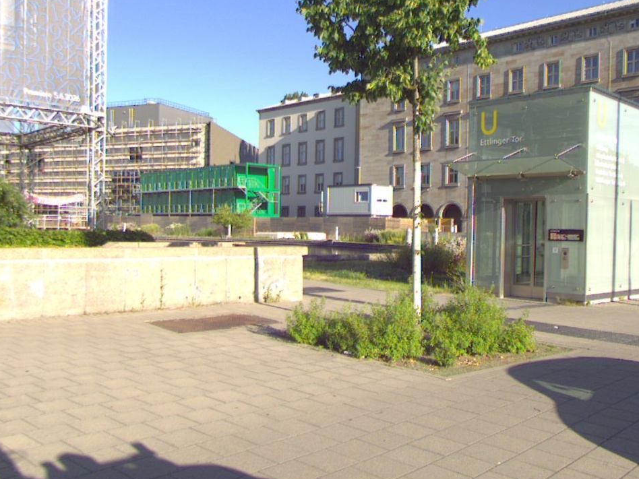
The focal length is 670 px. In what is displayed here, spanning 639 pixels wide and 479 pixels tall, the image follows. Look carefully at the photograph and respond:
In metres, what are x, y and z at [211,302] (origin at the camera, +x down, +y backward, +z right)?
(0.98, -10.83, -1.75)

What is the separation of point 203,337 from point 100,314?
223 cm

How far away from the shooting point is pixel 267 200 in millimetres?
79351

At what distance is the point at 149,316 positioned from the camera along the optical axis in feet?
30.2

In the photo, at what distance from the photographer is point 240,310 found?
33.0ft

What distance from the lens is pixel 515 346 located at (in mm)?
8035

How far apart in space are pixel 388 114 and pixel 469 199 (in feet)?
203

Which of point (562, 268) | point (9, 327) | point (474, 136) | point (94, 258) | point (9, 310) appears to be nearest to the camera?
point (9, 327)

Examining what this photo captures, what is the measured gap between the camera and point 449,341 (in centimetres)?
721

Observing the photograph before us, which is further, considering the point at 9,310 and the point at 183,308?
the point at 183,308

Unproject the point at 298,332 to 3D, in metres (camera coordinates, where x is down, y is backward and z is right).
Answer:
(1.05, -7.88, -0.25)

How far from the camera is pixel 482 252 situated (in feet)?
49.9

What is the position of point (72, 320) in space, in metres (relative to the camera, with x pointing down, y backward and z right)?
(1.02, -8.63, -3.23)

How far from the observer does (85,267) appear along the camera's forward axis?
30.7ft

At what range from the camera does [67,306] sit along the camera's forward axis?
361 inches

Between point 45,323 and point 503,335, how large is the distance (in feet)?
18.6

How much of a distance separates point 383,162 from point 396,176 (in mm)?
2436

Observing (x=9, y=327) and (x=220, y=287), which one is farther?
(x=220, y=287)

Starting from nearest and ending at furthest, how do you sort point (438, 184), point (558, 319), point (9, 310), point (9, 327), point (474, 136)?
1. point (9, 327)
2. point (9, 310)
3. point (558, 319)
4. point (474, 136)
5. point (438, 184)

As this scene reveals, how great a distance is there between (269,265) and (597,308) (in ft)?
20.1

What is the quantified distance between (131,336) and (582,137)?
390 inches

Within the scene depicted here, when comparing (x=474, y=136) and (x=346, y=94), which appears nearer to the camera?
(x=346, y=94)

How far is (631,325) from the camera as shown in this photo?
10.3 m
